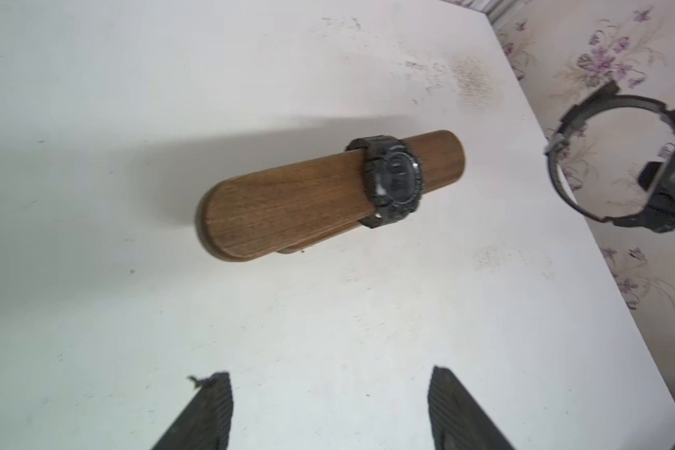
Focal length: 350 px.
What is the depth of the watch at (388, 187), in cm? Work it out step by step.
Actual span ≈ 6.2 cm
Endpoints: (378, 136), (396, 220)
Span in the image = √((396 - 378)² + (220 - 136)²) = 86 px
Distance from the camera = focal length × actual span / span in the image = 350 × 6.2 / 86 = 25.2 cm
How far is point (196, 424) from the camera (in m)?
0.073
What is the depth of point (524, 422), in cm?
35.8
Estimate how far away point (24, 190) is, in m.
0.234
